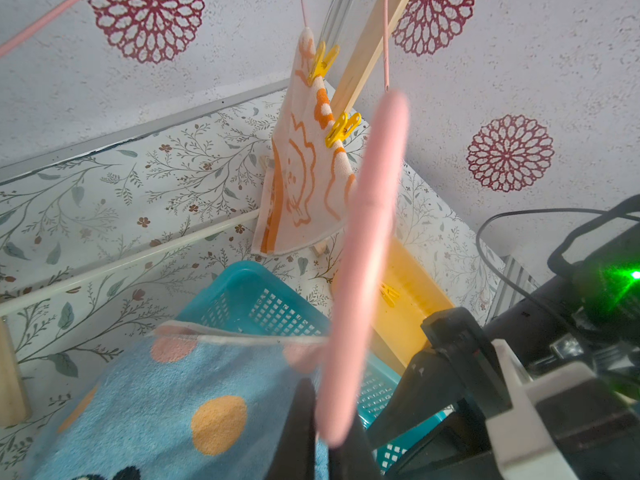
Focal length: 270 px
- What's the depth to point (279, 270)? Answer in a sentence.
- Looking through the camera, point (279, 270) is about 460 millimetres away.
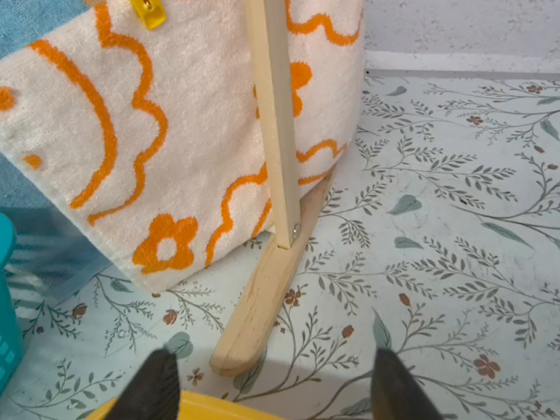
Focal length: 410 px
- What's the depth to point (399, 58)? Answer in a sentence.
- Looking through the camera, point (399, 58) is about 544 millimetres away.
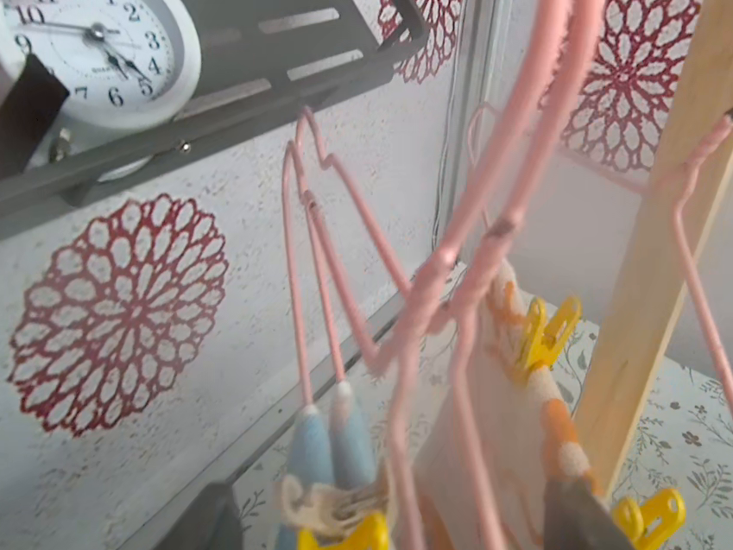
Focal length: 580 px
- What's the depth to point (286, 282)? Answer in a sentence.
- Looking through the camera, point (286, 282) is about 577 millimetres away.
